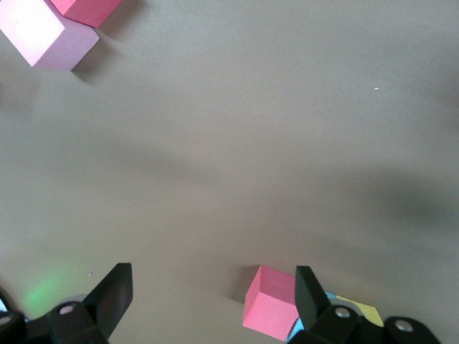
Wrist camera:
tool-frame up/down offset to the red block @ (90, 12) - Up by 8.9 in.
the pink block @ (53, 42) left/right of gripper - Left.
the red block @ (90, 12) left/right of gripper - Left.
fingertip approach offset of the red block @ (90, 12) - 6.1 in.
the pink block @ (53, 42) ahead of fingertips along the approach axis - 5.5 in.
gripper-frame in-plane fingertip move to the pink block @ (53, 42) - Left by 6.9 in, then up by 7.4 in.
